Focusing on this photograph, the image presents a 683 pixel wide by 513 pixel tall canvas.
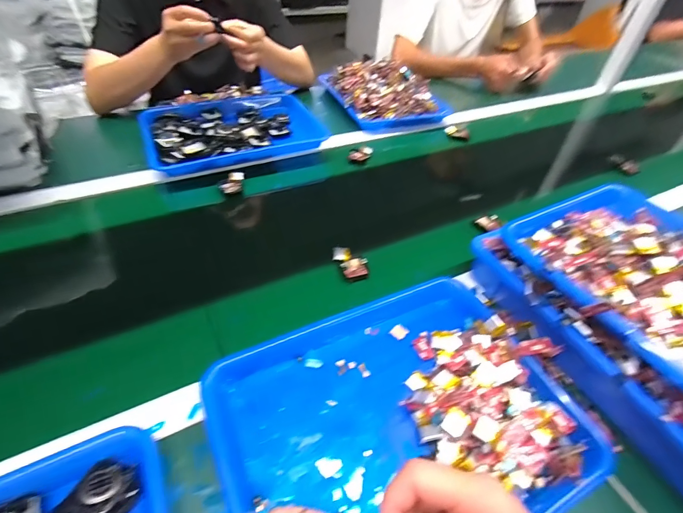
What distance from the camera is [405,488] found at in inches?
8.21

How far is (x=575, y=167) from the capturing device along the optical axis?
117.3 centimetres

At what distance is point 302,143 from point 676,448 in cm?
65.9

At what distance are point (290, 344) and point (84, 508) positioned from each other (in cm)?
21.1

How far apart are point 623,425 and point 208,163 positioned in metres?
0.669

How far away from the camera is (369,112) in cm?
80.9

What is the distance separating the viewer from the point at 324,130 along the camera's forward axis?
2.414 feet

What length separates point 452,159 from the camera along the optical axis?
136.1 cm

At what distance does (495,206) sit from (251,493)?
4.453ft

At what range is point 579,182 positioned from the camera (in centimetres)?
121.0

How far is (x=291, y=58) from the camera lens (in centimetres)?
80.2

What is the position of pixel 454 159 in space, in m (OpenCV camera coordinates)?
(0.432, -0.371, 1.364)

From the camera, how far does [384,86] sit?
2.704 feet

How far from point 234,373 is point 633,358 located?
0.397 meters

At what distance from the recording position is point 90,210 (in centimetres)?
69.1

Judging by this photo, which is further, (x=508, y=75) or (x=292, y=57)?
(x=508, y=75)

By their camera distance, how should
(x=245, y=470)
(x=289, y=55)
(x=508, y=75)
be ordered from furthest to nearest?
(x=508, y=75)
(x=289, y=55)
(x=245, y=470)

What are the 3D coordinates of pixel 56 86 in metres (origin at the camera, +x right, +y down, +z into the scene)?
(-0.856, -0.511, 1.076)

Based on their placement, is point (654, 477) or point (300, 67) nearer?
point (654, 477)

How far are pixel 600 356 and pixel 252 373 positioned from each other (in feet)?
1.155

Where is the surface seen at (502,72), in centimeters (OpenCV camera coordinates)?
(44.2, -50.3, 98.1)

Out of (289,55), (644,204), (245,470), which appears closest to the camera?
(245,470)

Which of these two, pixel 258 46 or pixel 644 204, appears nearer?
pixel 644 204
